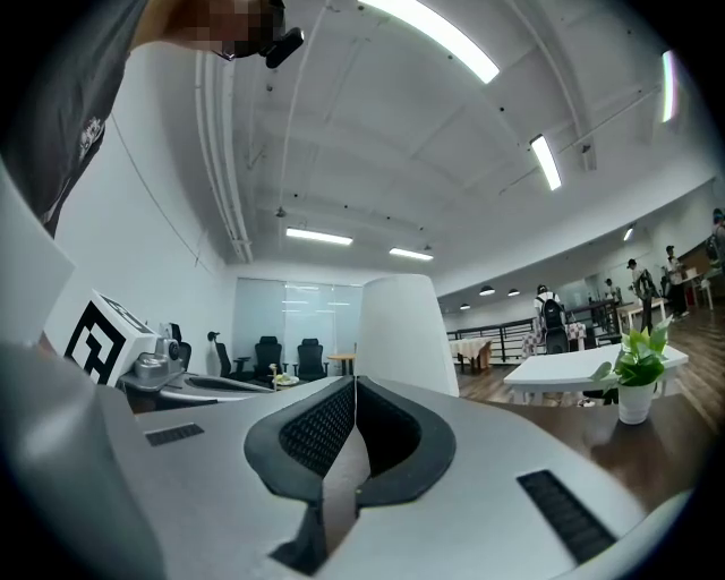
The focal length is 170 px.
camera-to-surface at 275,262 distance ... 12 feet
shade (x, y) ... 407,334
